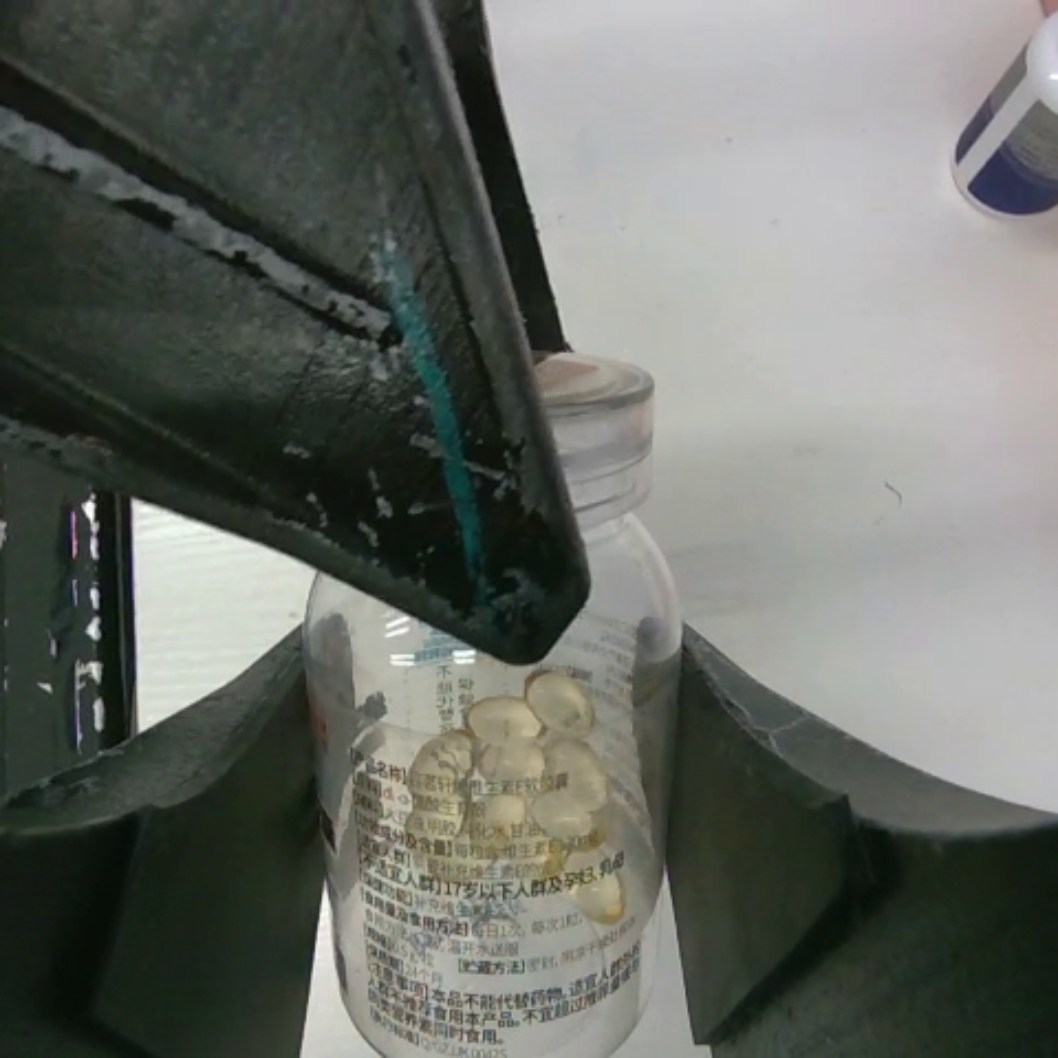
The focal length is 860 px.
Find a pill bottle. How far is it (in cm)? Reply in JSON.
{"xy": [492, 792], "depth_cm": 10.0}
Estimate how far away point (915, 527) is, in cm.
33.3
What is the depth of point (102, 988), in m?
0.061
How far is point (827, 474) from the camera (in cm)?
33.9
